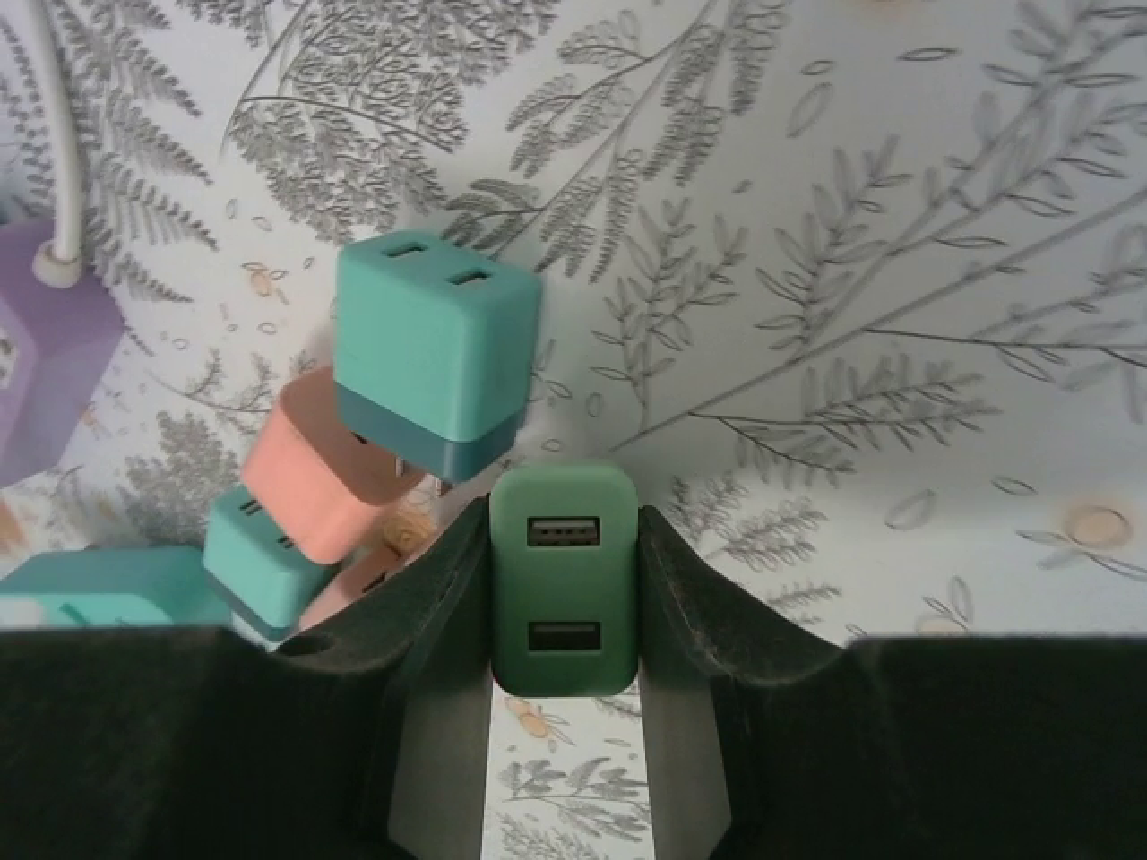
Edge to edge, the green plug spans 2.0 centimeters.
Based on the photo, the length of the green plug is estimated at 4.0 centimeters.
Of the green plug and the purple socket block, nearest the camera position is the green plug.
